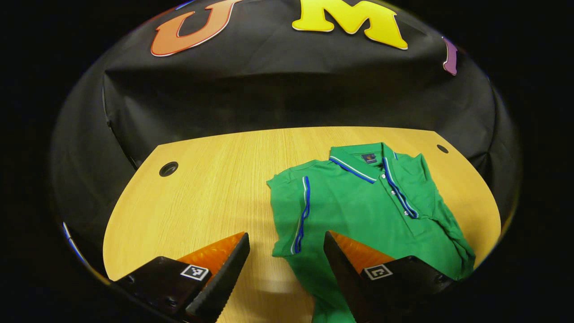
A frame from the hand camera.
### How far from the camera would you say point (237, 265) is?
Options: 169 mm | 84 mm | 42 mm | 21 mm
84 mm

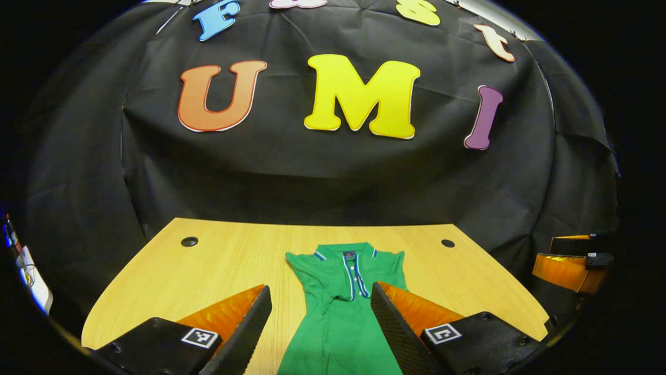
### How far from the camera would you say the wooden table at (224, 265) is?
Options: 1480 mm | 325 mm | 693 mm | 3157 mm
325 mm

